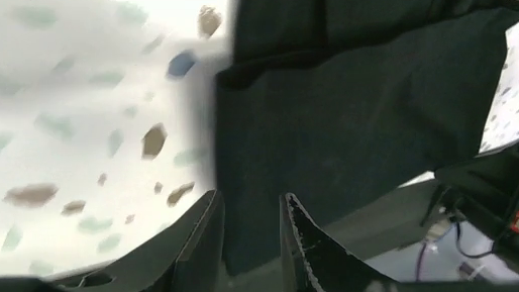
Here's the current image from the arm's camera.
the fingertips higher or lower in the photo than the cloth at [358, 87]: Lower
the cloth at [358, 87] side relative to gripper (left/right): Right
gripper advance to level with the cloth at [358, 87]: 10.5 cm
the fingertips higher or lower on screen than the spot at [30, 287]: Higher
